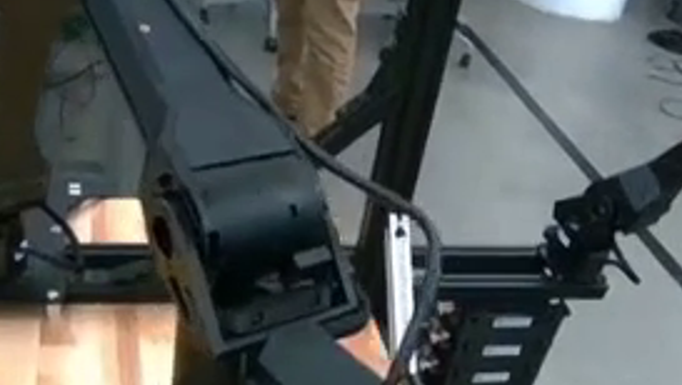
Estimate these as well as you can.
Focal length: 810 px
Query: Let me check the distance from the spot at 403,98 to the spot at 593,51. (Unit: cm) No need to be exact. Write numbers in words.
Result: three hundred ninety-nine centimetres
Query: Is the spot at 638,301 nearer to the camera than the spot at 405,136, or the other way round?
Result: the spot at 405,136
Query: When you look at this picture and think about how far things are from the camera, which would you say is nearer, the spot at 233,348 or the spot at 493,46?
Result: the spot at 233,348
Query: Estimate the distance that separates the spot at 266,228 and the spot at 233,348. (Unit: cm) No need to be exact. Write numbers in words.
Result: five centimetres
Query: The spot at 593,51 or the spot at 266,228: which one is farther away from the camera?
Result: the spot at 593,51
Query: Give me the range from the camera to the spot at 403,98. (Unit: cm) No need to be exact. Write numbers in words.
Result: seventy-two centimetres
